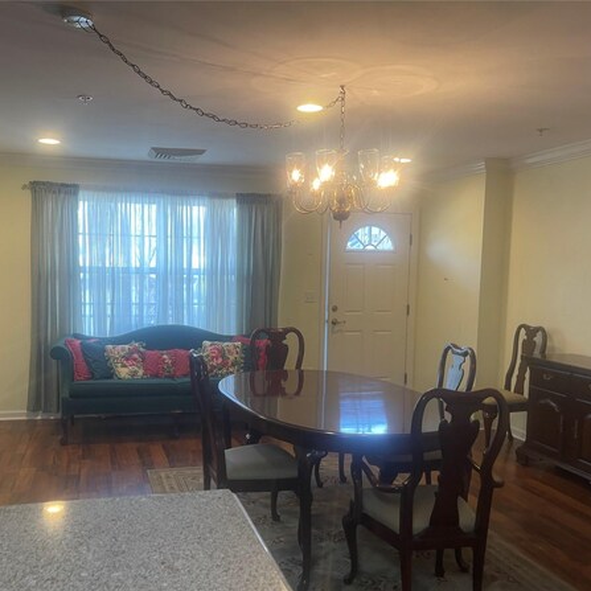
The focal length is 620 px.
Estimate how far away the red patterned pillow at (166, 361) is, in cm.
542.6
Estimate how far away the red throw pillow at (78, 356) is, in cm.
515.6
